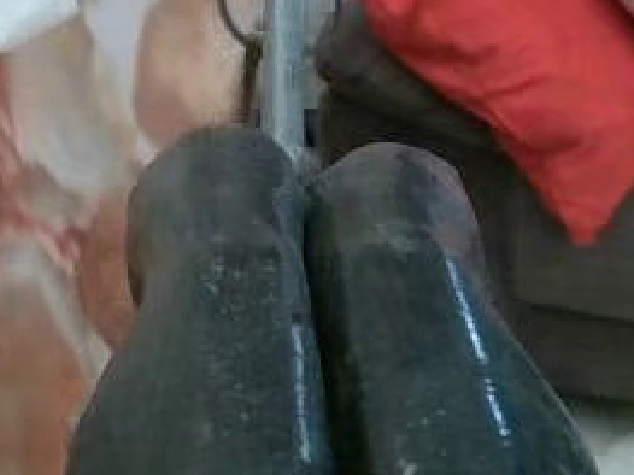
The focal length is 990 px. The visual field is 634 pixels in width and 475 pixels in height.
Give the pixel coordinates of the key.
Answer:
(278, 13)

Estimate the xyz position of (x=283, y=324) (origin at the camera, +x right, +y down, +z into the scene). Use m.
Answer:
(-0.002, 0.006, 0.066)

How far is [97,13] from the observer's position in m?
0.250

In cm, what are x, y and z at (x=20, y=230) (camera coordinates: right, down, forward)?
(-7.2, -0.2, 23.1)

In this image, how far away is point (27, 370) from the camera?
0.237m

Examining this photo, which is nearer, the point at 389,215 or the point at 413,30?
the point at 389,215

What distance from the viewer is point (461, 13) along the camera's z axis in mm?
902

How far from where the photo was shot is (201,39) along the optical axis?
0.298 meters

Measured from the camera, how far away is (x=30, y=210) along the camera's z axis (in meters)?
0.233

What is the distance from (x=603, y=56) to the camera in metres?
0.919

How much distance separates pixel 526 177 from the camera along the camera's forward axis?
98.2cm

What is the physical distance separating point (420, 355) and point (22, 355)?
189 mm

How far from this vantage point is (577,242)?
96.2 centimetres

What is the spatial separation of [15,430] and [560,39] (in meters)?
0.773

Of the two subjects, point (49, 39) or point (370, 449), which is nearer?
point (370, 449)

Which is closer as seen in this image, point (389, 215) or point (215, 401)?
point (215, 401)
